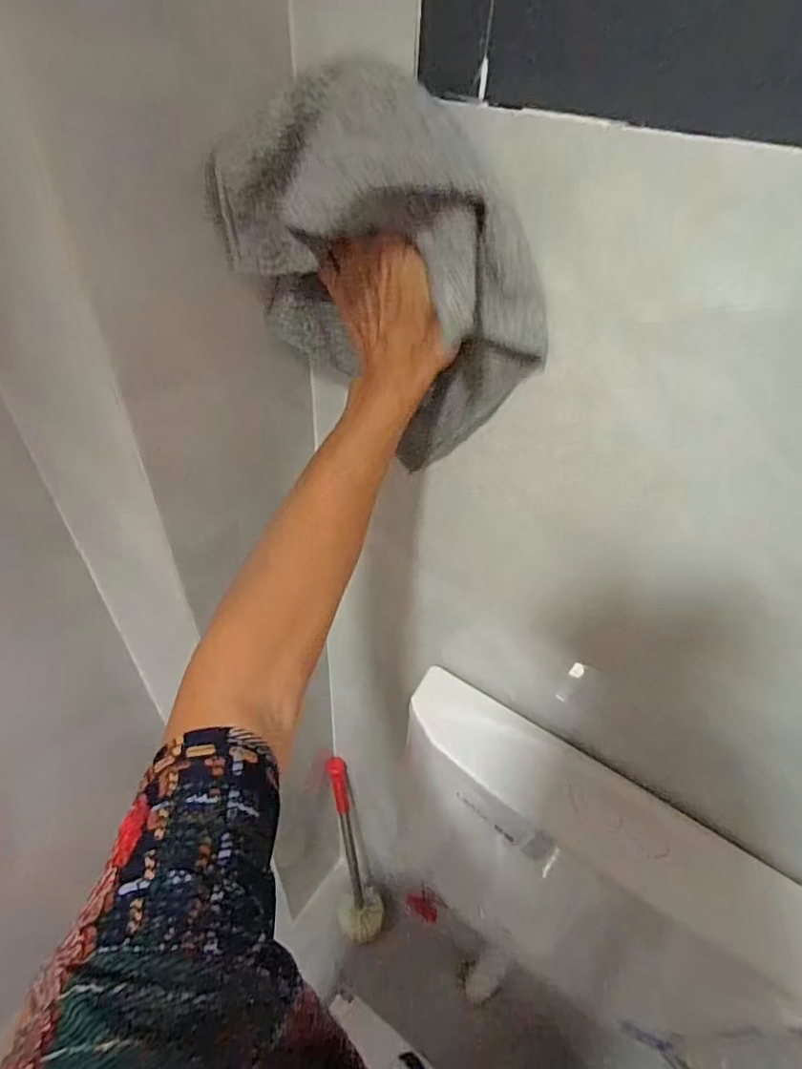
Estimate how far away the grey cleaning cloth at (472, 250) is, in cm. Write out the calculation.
Edges: (264, 109), (513, 393)
True size ≈ 21.1 cm
Size in the image = √((513 − 264)² + (393 − 109)²) = 378 px
Focal length ≈ 550 px
Depth = focal length × true size ÷ size in the image = 550 × 21.1 ÷ 378 = 30.7 cm
